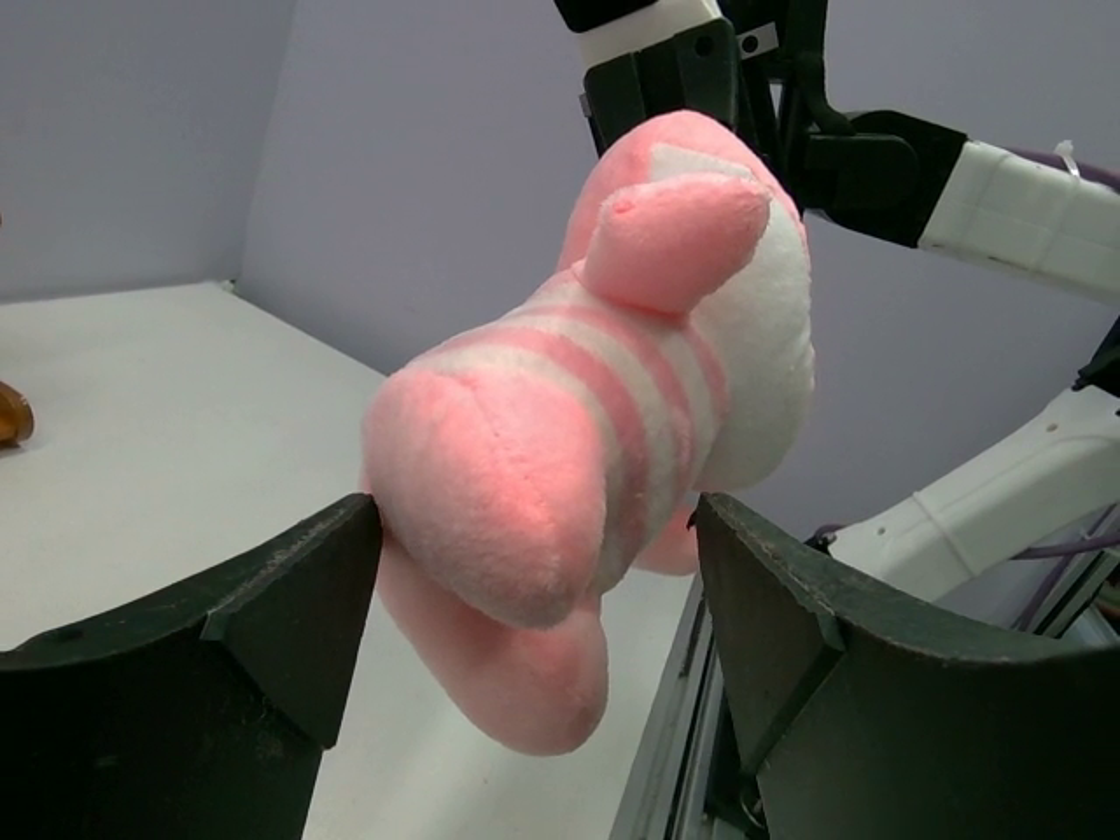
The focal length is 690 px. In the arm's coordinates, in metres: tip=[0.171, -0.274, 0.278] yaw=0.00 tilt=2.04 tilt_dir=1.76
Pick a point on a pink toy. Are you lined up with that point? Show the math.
Pink toy: at (538, 450)
Going straight down, the gripper lands at: (538, 504)
Gap right in the picture ≈ -0.007 m
Gap up in the picture ≈ -0.025 m (measured parallel to the ground, though from here the point appears above the landing spot)
Picture right, in the arm's axes = (cos(yaw), sin(yaw)) = (cos(0.00), sin(0.00)) = (1.000, 0.000)
Picture up, in the arm's axes = (-sin(yaw), cos(yaw)) = (0.000, 1.000)
Move = gap right × picture right + gap up × picture up = -0.007 × (1.000, 0.000) + (-0.025) × (0.000, 1.000) = (-0.007, -0.025) m
Goal = tip + move = (0.171, -0.274) + (-0.007, -0.025) = (0.164, -0.299) m
Distance to move = √((-0.007)² + (-0.025)²) = 0.026 m
Lined up (within 0.02 m)? 0.026 ≥ 0.02, so no
